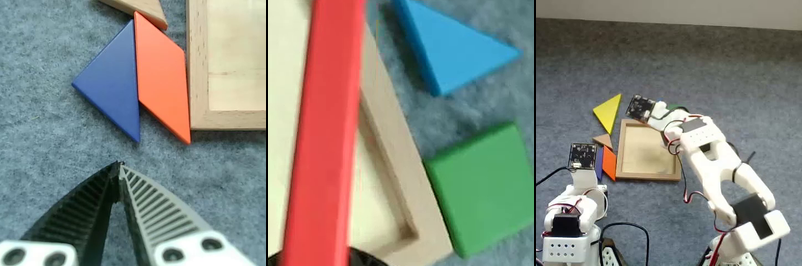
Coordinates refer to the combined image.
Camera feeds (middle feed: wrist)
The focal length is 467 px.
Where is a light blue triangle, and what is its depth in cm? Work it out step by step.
Location: (453, 51)
Opposite edges: (425, 87), (458, 20)
Size in pixels = √((458 − 425)² + (87 − 20)²) = 75 px
Physical size ≈ 2.3 cm
Depth = focal length × physical size / size in pixels = 467 × 2.3 / 75 = 14.3 cm
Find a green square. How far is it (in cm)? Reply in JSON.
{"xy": [487, 188], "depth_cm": 15.7}
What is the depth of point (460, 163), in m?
0.154
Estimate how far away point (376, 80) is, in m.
0.145
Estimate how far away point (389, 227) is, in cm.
15.5
